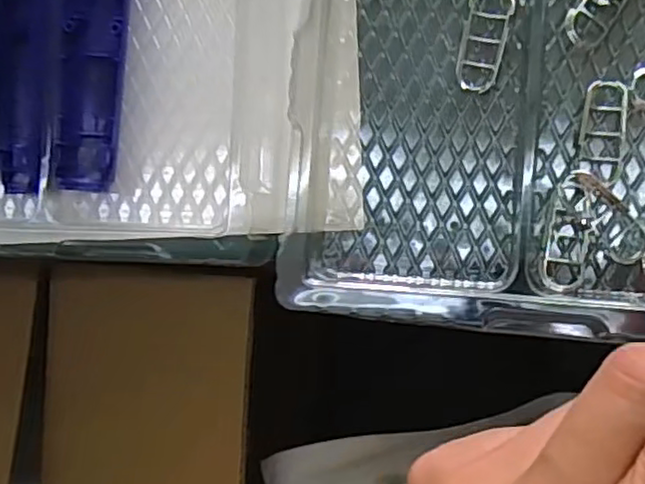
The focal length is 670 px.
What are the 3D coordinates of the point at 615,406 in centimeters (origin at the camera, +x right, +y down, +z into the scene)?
(6.8, 3.8, 14.9)

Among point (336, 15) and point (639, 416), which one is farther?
point (336, 15)

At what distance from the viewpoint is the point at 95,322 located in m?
0.570

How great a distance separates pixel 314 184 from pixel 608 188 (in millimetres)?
147

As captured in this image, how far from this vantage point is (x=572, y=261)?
31.7cm

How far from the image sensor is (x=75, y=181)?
14.76 inches

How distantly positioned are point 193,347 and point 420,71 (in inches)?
15.17

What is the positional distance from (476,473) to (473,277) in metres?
0.162

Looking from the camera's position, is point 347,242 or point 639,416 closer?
point 639,416

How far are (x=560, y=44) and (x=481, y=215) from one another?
0.094m

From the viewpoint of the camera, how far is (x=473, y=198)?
333mm

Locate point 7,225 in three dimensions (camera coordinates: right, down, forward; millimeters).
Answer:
(-175, -10, 401)

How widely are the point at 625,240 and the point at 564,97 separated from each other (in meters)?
0.077

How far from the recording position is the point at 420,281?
0.333 meters

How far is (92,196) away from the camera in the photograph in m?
0.382

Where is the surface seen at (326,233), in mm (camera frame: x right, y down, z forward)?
(4, -5, 345)

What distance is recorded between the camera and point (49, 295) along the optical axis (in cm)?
54.2

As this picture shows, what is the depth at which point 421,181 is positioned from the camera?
0.340m

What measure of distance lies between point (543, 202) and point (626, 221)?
0.134 ft

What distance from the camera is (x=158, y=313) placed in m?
0.609
